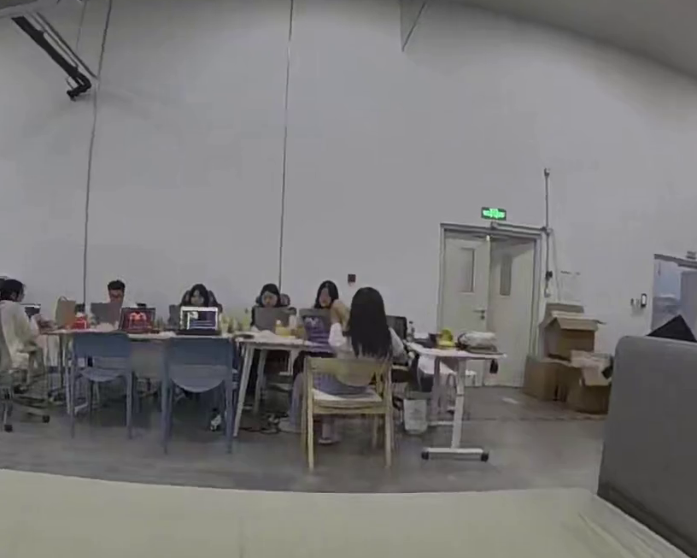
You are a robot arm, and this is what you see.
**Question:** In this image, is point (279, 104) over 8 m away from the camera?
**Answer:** no

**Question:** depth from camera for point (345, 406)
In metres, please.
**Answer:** 3.04 m

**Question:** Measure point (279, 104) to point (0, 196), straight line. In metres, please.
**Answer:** 4.06 m

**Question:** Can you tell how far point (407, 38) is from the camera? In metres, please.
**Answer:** 6.21 m

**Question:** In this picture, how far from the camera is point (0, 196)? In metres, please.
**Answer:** 5.58 m

